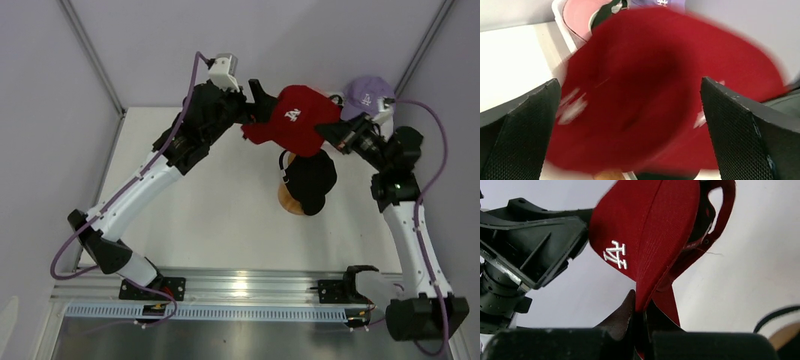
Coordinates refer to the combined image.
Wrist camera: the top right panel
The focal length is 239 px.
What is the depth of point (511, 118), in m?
0.090
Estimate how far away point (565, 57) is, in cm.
64.0
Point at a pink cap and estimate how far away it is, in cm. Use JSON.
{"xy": [584, 11], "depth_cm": 61.9}
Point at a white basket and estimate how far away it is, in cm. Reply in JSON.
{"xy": [559, 10], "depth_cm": 59.4}
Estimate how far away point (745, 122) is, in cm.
9.1
